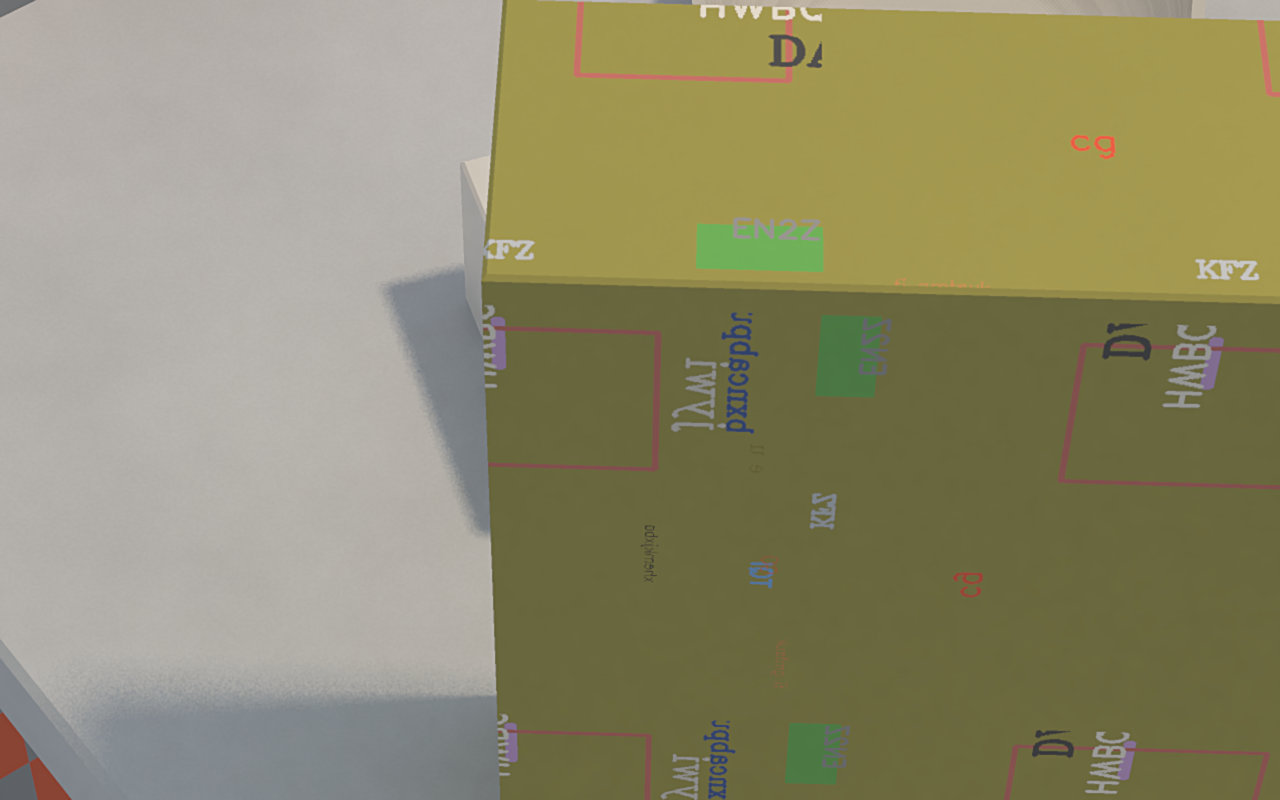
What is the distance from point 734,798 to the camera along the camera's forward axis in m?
0.621

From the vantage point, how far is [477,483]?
0.739 m

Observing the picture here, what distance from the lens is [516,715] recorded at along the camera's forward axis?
0.603m

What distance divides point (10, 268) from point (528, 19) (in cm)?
26.0

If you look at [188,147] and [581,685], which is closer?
[581,685]

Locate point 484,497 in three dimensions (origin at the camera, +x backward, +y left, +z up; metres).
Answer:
(-0.736, 0.033, -0.021)

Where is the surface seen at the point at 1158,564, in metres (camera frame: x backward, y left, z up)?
(-0.564, -0.085, -0.027)

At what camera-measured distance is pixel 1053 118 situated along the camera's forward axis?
0.537m

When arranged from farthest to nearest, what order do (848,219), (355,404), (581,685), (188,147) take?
(188,147) > (355,404) > (581,685) > (848,219)

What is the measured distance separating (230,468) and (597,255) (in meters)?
0.240

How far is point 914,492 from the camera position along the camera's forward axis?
0.551 m

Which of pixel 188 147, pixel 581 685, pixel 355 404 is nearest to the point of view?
pixel 581 685

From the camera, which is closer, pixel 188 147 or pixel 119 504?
pixel 119 504

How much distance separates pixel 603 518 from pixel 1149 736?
112 mm

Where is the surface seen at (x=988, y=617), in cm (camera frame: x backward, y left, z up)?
(-57.7, -5.8, -3.6)

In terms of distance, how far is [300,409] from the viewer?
0.751m

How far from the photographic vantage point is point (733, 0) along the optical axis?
80.8 centimetres

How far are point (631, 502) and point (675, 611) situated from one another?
0.030m

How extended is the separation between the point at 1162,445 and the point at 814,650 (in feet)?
0.254

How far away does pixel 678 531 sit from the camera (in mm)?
561

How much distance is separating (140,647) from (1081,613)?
0.731 ft

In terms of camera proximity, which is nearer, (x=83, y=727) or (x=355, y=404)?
(x=83, y=727)

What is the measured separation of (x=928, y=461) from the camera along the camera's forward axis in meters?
0.545
